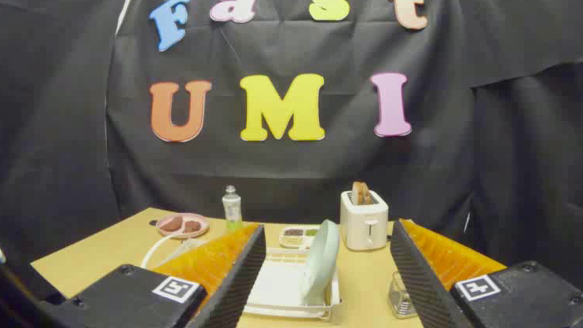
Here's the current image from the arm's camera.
Question: Point to the white toaster, then give the depth in cm.
Answer: column 364, row 221, 69 cm

Question: At which pixel can you see a white dish rack, and how far away, in cm?
Answer: column 283, row 298, 47 cm

Question: Out of the small tray at column 297, row 237 and the surface at column 252, row 60, which is closer in?
Answer: small tray at column 297, row 237

